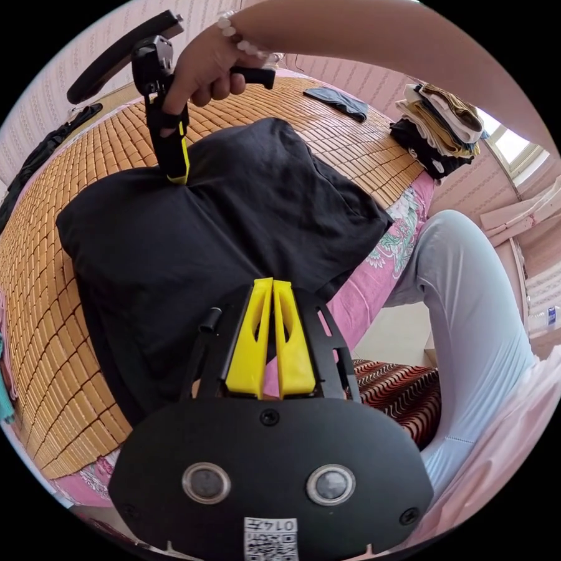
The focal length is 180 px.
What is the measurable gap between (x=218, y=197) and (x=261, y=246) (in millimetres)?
84

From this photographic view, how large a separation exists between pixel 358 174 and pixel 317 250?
232 mm

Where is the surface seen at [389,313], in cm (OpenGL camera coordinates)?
(64.5, -19.2, -90.8)

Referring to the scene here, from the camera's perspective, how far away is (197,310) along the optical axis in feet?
0.533

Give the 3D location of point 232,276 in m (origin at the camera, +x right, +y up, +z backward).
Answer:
(-0.051, 0.004, -0.181)

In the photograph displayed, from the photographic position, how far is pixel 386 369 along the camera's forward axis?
458mm

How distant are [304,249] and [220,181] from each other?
5.42 inches

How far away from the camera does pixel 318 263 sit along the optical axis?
0.676 ft

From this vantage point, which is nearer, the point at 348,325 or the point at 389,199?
the point at 348,325

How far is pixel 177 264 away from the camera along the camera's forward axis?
0.558 feet

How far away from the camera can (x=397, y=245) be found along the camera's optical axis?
10.58 inches

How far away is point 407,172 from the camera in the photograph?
378 mm

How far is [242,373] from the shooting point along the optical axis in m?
0.065

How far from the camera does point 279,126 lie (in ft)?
0.754

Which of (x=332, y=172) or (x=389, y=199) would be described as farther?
(x=389, y=199)

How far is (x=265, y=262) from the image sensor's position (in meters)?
0.193

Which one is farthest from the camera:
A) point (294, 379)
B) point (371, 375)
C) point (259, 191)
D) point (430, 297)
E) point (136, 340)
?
point (371, 375)

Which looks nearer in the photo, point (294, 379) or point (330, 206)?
point (294, 379)

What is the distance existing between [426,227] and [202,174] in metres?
0.453

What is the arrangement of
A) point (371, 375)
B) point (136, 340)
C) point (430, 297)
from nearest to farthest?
point (136, 340), point (430, 297), point (371, 375)

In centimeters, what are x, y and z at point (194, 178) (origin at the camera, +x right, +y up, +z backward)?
(-11.5, 13.7, -19.6)

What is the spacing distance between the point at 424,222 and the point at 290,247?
1.304 feet

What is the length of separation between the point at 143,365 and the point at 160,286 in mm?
86
